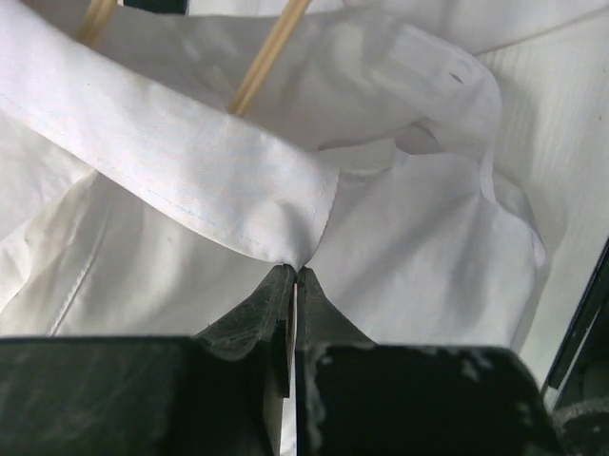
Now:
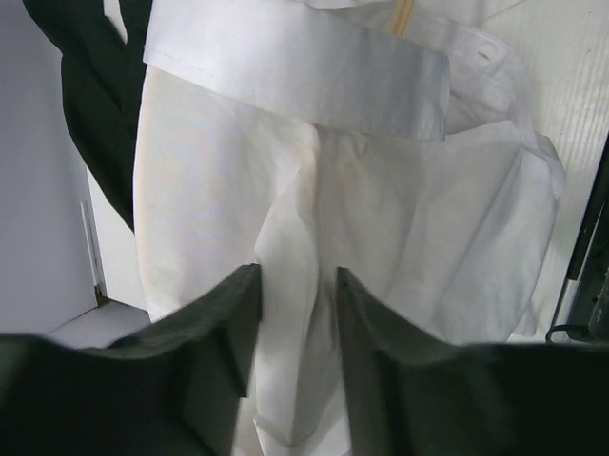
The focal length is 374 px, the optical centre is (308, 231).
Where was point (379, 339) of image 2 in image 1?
on the gripper
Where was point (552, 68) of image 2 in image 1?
[548, 135]
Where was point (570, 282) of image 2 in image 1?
[549, 390]
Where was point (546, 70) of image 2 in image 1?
[541, 136]
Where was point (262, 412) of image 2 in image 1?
out of view
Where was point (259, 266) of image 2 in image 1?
moved
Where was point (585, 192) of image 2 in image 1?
[575, 289]
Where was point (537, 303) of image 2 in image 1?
hidden
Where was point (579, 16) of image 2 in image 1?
[587, 76]
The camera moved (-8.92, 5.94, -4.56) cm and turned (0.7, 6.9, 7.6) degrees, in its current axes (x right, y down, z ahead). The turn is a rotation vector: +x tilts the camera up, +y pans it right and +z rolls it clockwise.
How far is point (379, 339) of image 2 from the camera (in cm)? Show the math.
Same point in image 1: it moves with the camera, so can't triangulate
Depth ≈ 7.8 cm
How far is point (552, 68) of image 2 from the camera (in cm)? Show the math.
Same point in image 1: (548, 135)
Lens distortion: small
Without the rotation = (548, 135) rotated by (-0.7, -6.9, -7.6) degrees = (475, 120)
Shift in x = 475 - 552 = -77 px
Pixels from centre = 475 - 308 = 167 px
Depth = (focal length × move right - pixels from centre × move ahead) / shift = (374 × (-8.92) - 167 × (-4.56)) / (-77) = (-3336.08 - (-761.52)) / (-77) = -2574.56 / (-77) = 33.4 cm
